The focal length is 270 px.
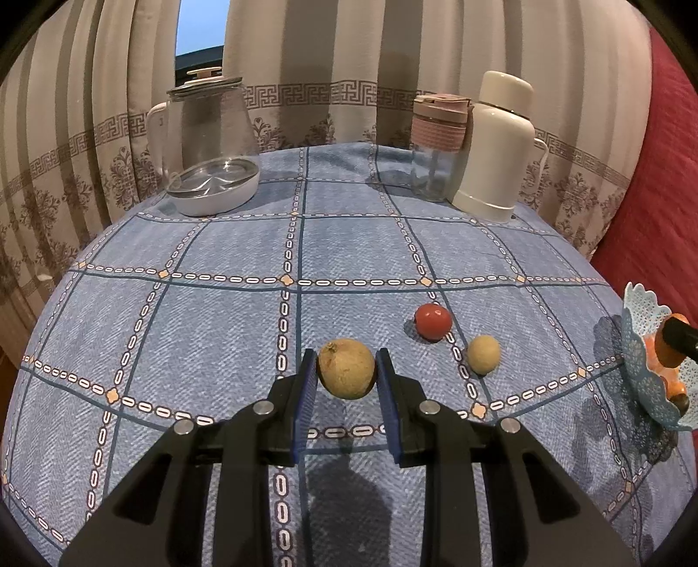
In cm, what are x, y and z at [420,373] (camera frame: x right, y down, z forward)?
(5.1, 5.9, 17.2)

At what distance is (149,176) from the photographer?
421 mm

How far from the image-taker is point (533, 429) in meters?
0.133

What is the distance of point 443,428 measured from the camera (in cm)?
6.7

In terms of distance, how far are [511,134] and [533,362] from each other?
315mm

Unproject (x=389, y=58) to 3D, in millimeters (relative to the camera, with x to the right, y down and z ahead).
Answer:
(90, -472, 398)

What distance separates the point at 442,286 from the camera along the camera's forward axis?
0.240m

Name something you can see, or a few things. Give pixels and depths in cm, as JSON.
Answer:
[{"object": "round tan fruit", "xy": [347, 368], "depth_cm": 10.8}, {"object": "small yellowish fruit", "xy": [483, 353], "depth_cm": 16.4}, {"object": "red fruit", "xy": [433, 321], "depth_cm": 18.5}, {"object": "counter", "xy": [218, 322], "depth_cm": 18.9}]

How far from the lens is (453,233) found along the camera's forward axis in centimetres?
31.2

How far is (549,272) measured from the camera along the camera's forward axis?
0.901 ft

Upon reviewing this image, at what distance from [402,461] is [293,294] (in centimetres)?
17.3

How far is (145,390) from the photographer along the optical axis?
135 millimetres

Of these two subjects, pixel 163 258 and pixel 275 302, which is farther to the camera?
pixel 163 258

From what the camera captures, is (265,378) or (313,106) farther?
(313,106)

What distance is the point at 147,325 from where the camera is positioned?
172 mm

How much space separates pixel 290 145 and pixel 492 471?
1.959 ft

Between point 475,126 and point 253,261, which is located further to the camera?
point 475,126

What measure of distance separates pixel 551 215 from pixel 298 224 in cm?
78.5
